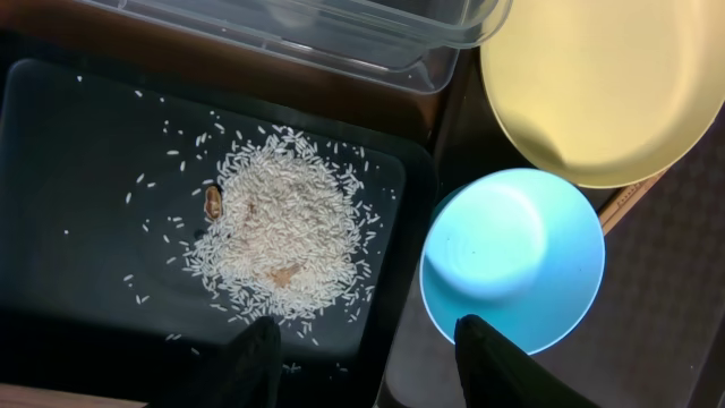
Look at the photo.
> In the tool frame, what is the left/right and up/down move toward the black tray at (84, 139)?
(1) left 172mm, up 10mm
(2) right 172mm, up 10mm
1
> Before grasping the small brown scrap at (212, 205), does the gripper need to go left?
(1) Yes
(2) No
1
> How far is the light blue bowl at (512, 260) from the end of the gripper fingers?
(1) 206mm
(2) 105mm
1
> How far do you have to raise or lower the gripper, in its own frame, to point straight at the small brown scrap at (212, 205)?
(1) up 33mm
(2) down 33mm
2
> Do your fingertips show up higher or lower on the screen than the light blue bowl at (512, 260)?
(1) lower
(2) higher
1
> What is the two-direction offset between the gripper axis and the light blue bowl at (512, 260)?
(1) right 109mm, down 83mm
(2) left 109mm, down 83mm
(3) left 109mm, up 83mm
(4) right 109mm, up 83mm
1
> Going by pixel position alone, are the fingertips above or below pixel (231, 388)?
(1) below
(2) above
2
